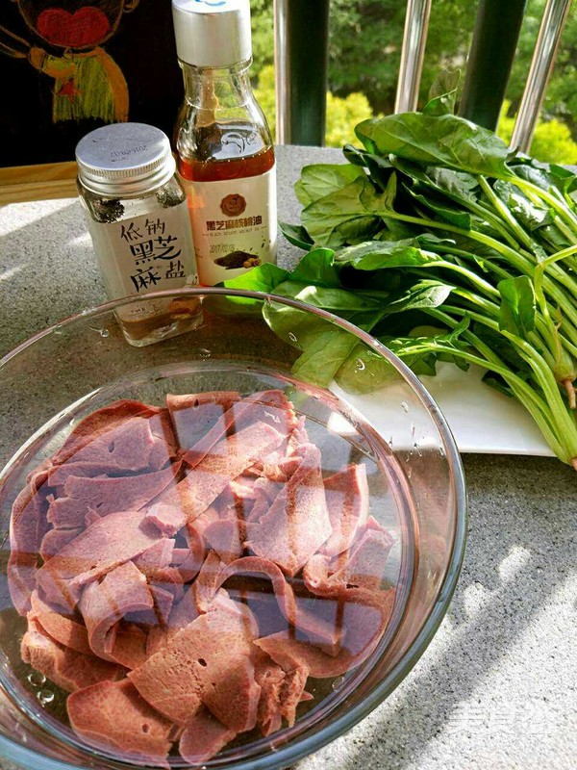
Q: how far between the bottle cap at 124,160 and the spinach leaf at 437,141
(Unit: meters) Answer in JSON.
A: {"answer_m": 0.163}
Q: Give me the depth of the glass jar at 139,227. (Unit: meters) Answer in JSON.
A: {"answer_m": 0.495}
Q: Let me check the distance from the spot at 306,425 to the glass jar at 139,227. (Unit: meters) Answer in JSON.
A: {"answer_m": 0.121}
Q: From this vantage point, how far off is the bottle cap at 124,160? (Unit: meters) Answer in JSON.
A: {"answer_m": 0.477}
Q: How far off is the spinach leaf at 437,141 from whoever took this picture? (Unit: meters) Answer in JSON.
A: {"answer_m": 0.538}
Q: From the camera, how far is the spot at 352,434? (Unit: meters) Answer in JSON.
A: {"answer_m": 0.493}
